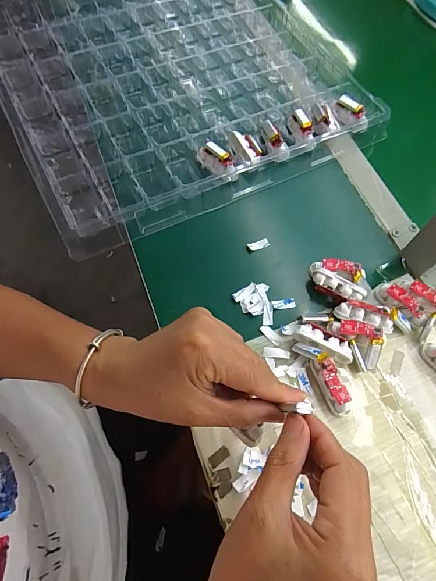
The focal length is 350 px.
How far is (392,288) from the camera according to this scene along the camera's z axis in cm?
37.1

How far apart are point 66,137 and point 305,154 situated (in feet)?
1.018

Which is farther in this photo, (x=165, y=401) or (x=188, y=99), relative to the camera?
(x=188, y=99)

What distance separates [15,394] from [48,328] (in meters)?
0.168

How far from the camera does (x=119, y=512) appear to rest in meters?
0.376

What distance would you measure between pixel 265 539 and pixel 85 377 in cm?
15.8

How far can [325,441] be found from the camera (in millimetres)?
203

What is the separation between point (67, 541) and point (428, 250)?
0.460 metres

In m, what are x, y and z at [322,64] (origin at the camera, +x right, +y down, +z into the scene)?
(0.159, -0.340, 0.527)

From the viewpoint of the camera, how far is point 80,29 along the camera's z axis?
0.560m

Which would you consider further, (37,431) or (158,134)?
(158,134)

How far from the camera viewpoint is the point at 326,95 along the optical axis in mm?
506

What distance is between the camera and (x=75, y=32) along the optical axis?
22.17 inches

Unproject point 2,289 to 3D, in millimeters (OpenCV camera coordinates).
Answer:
(-193, 0, 323)

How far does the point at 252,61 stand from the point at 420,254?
0.407 m

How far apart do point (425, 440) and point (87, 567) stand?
0.335m

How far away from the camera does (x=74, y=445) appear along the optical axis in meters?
0.378

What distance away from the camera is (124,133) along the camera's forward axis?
48.7 cm

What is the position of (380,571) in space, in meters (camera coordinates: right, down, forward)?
(0.136, 0.234, 0.276)

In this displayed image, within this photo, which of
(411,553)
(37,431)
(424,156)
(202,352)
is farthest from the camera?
(424,156)

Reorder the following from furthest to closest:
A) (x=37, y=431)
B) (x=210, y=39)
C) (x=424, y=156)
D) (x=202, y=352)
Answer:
(x=424, y=156)
(x=210, y=39)
(x=37, y=431)
(x=202, y=352)

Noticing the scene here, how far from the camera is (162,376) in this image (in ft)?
0.719

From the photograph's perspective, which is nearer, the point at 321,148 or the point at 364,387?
the point at 364,387
